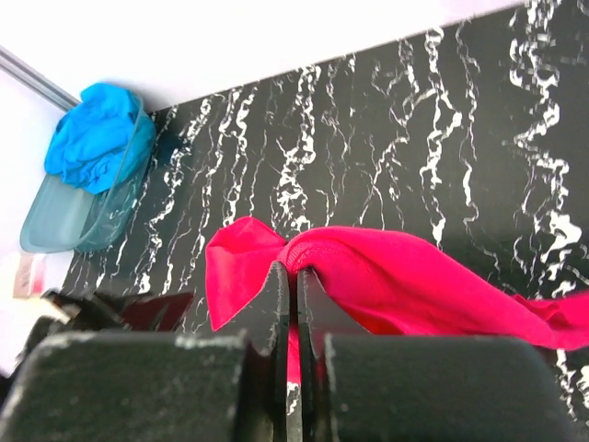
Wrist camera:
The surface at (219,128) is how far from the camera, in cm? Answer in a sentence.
The depth of the surface at (219,128) is 70.0 centimetres.
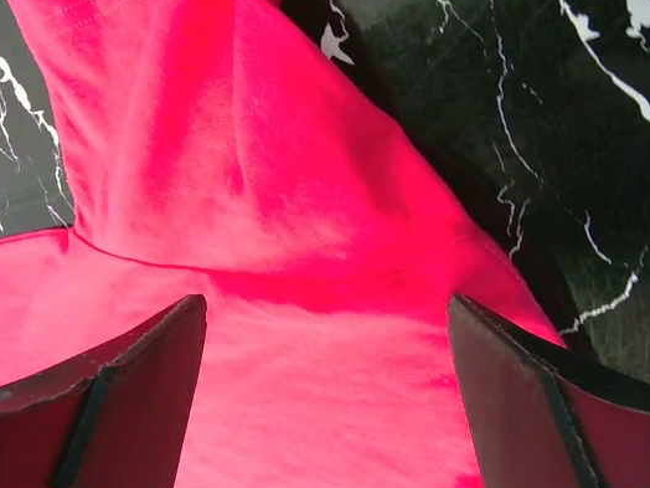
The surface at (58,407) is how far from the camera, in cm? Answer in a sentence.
The depth of the surface at (58,407) is 6.9 centimetres.
